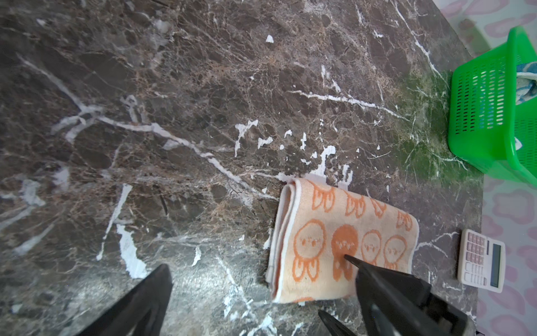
remaining TCP advance to the orange towel at pixel (319, 221) in millimetres? Tell me briefly.
Answer: 112 mm forward.
sideways move needed to align with the orange towel at pixel (319, 221) in millimetres? Tell me briefly.
Answer: It comes to 72 mm right.
